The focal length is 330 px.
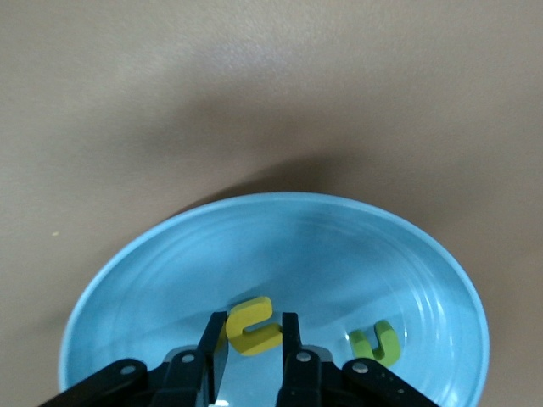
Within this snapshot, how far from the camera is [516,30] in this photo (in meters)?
0.13

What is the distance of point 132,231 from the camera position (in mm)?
148

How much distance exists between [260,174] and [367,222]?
5.0cm

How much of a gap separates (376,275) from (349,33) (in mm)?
106

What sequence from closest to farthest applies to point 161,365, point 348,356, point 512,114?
1. point 161,365
2. point 512,114
3. point 348,356

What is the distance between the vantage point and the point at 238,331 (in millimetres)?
147

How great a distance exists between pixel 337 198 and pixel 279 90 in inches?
1.95

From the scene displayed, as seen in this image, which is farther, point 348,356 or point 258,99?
point 348,356

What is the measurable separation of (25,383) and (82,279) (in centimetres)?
7.2

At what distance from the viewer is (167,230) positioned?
0.12 meters

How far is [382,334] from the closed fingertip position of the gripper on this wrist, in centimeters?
6.5

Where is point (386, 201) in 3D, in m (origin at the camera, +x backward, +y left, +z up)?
(-0.151, -0.052, 0.003)

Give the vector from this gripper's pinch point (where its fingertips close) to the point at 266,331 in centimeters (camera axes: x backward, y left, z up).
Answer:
(1.6, -0.7, 0.6)

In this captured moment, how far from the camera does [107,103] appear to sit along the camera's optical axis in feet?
0.42

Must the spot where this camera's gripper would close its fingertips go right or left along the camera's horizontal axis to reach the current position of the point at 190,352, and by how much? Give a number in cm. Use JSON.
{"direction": "left", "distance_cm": 2.0}

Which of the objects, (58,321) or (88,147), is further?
(58,321)

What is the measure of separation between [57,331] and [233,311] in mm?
91

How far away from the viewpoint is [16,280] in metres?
0.15

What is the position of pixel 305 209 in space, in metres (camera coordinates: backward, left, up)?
(-0.134, -0.013, -0.001)

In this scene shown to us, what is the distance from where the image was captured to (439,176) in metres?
0.15

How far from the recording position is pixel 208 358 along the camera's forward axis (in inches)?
4.86

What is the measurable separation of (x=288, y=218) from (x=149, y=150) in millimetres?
64

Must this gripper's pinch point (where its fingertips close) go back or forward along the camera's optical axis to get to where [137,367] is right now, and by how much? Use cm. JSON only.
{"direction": "back", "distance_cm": 5.5}

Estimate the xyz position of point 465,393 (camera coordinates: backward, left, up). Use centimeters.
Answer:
(-16.3, -9.6, -9.3)

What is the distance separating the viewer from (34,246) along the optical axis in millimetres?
146

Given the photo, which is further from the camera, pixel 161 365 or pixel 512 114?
pixel 512 114

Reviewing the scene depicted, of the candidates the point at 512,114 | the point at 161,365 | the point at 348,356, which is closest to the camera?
the point at 161,365
